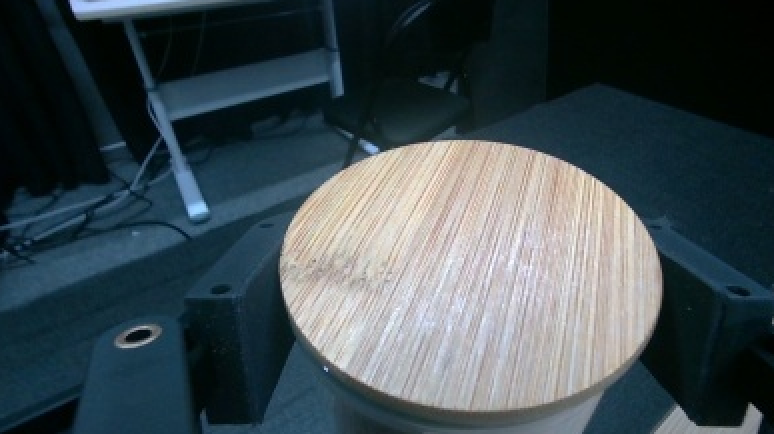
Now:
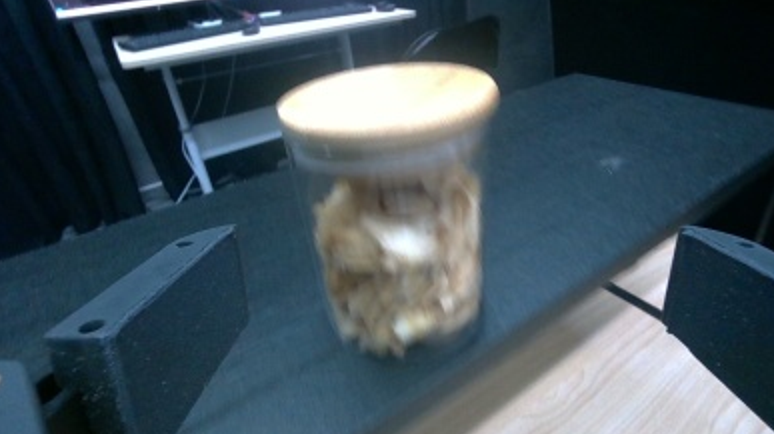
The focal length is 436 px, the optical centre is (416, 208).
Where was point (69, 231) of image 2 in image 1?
[21, 192]
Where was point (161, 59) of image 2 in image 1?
[121, 11]
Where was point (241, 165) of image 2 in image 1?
[212, 127]
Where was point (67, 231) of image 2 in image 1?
[19, 191]
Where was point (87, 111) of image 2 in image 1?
[35, 61]
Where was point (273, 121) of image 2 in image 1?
[247, 83]
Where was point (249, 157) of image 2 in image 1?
[221, 120]
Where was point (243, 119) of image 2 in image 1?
[214, 80]
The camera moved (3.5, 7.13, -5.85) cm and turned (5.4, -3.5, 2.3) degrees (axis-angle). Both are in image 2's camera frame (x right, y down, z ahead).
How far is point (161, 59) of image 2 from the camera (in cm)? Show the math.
Match in image 1: (121, 11)
Lens distortion: small
With the camera's turn undone = (121, 11) rotated by (-5.4, 3.5, -2.3) degrees = (161, 75)
Disparity in y = 75 − 59 = 16 px
Pixels from centre = 75 − 208 = -133 px
Depth = (focal length × move down − pixels from centre × move ahead) ÷ disparity = (436 × 7.13 − (-133) × (-5.85)) ÷ 16 = (3108.68 − 778.05) ÷ 16 = 2330.63 ÷ 16 = 145.7 cm
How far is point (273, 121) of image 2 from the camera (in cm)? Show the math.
Match in image 1: (247, 83)
Lens distortion: small
With the camera's turn undone = (247, 83) rotated by (-5.4, 3.5, -2.3) degrees = (276, 135)
Disparity in y = 135 − 121 = 14 px
Pixels from centre = 135 − 208 = -73 px
Depth = (focal length × move down − pixels from centre × move ahead) ÷ disparity = (436 × 7.13 − (-73) × (-5.85)) ÷ 14 = (3108.68 − 427.05) ÷ 14 = 2681.63 ÷ 14 = 191.5 cm
